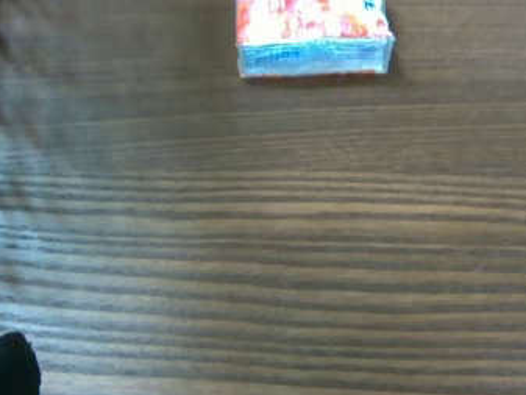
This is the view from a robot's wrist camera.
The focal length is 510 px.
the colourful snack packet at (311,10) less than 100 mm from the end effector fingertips no
